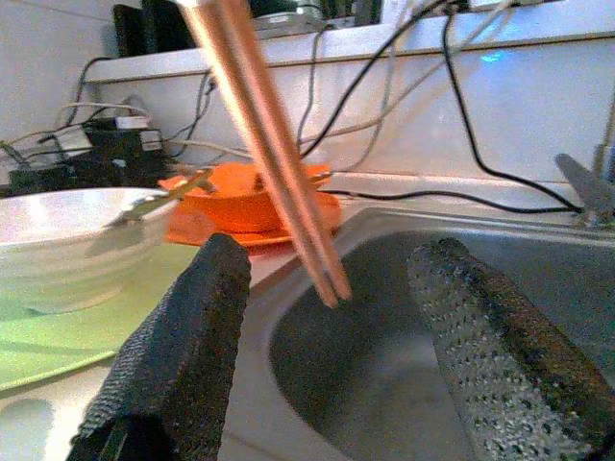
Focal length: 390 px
Find the distance between the spot at (x=124, y=199) and the camera. Answer in meters. Number only.
0.331
Estimate the camera's range to the spot at (x=291, y=14). Answer in meters. Number only.
0.504
farther from camera: the spot at (x=565, y=174) or the spot at (x=378, y=195)?
spot at (x=378, y=195)
Which sits closer to the camera, the spot at (x=257, y=221) or the spot at (x=300, y=189), in this frame?
spot at (x=300, y=189)
